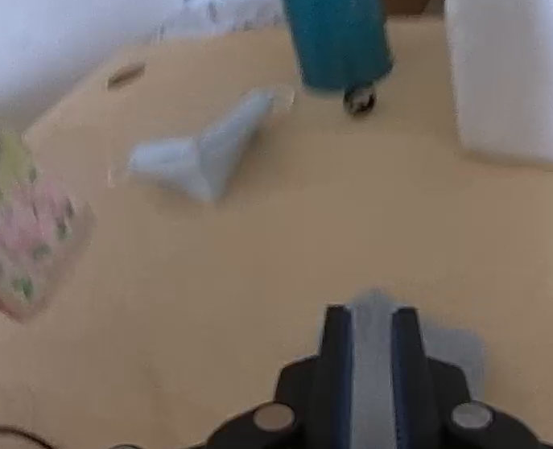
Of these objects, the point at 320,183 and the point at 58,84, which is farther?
the point at 58,84

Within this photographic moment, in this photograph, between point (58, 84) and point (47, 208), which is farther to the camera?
point (58, 84)

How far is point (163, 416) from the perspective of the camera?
0.758 feet

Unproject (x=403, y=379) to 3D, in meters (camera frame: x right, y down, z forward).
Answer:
(0.024, 0.030, 0.090)

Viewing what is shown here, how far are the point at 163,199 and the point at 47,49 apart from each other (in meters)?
1.116

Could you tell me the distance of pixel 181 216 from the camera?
1.127 ft

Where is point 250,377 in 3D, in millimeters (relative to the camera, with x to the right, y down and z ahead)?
(-14, 74, 234)

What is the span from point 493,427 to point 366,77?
14.44 inches

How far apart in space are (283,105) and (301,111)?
0.073 feet

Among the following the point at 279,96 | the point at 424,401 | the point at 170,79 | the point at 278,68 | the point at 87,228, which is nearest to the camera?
the point at 424,401

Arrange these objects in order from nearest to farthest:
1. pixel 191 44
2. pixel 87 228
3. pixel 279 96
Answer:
1. pixel 87 228
2. pixel 279 96
3. pixel 191 44

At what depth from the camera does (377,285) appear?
0.823 ft

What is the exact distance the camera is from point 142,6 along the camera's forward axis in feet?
4.849

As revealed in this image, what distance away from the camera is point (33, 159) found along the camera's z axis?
18.2 cm

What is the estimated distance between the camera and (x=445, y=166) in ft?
0.987

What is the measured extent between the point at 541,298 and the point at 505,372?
45 mm

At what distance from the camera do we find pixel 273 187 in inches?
13.29

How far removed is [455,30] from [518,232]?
11.8 centimetres

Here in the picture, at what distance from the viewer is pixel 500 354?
7.87 inches

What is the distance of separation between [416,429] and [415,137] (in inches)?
11.14

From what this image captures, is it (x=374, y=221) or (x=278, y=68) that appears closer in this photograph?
(x=374, y=221)

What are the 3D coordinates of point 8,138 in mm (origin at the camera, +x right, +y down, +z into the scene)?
(-116, -34, 186)

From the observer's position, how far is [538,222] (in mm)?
245
